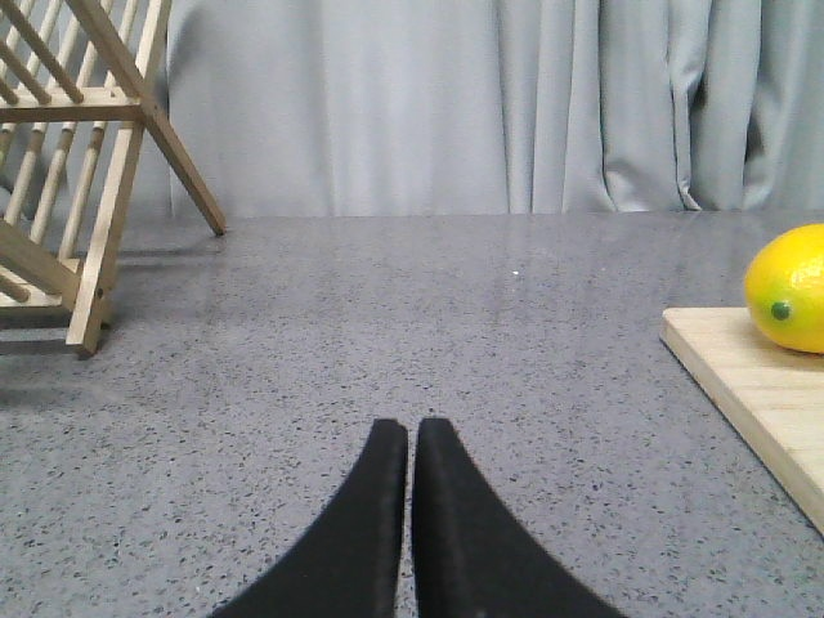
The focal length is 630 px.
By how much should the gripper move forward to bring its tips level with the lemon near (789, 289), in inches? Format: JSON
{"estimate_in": 7.2}
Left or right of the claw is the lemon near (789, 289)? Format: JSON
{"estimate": "right"}
